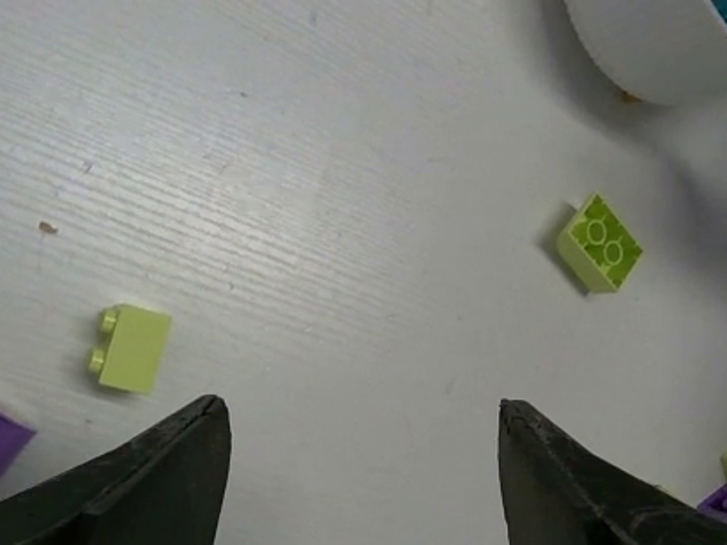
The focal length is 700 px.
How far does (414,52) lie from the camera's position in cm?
35.6

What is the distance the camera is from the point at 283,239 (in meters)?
0.323

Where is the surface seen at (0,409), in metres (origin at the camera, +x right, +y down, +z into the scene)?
(-0.142, 0.054, 0.271)

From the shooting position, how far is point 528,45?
0.385 m

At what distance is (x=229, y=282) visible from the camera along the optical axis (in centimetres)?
31.1

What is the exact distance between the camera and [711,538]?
0.071 m

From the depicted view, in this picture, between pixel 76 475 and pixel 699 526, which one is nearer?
pixel 699 526

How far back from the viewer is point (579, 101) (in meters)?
0.398

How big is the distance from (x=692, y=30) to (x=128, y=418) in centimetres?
30.5

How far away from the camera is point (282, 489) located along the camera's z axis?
0.315m

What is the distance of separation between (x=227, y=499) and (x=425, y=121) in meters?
0.206

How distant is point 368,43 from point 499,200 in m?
0.104

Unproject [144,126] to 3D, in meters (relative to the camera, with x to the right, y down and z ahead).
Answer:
(-0.092, -0.061, 0.301)

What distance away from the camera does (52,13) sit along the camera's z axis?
290mm

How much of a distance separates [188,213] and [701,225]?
0.317m

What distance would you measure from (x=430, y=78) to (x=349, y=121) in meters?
0.052

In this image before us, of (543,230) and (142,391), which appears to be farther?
(543,230)

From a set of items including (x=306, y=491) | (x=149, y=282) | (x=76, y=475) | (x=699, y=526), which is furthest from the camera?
(x=306, y=491)

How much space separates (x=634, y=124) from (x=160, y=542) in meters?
0.388

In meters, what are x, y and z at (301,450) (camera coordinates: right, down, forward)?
(-0.029, 0.083, 0.320)

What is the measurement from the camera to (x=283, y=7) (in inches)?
12.98

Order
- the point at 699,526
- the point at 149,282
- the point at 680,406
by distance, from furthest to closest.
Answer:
the point at 680,406
the point at 149,282
the point at 699,526

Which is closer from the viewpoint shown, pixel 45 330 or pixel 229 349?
pixel 45 330
